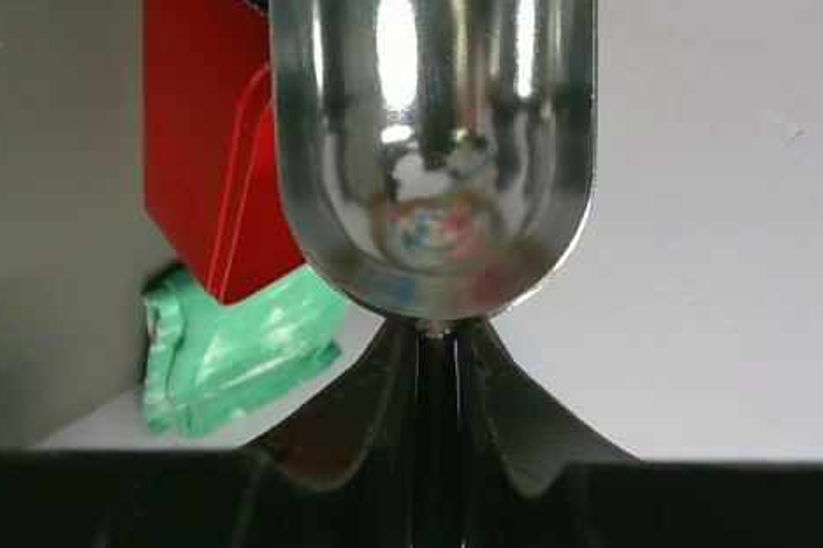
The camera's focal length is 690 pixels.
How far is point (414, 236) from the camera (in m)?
0.123
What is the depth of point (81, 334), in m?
0.397
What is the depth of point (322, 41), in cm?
11.8
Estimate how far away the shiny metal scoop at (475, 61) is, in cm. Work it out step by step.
Real size ≈ 5.6 cm
Edges: (273, 61), (593, 61)
Size in the image = 593 - 273 = 320 px
Distance = focal length × real size / size in the image = 690 × 5.6 / 320 = 12.1 cm
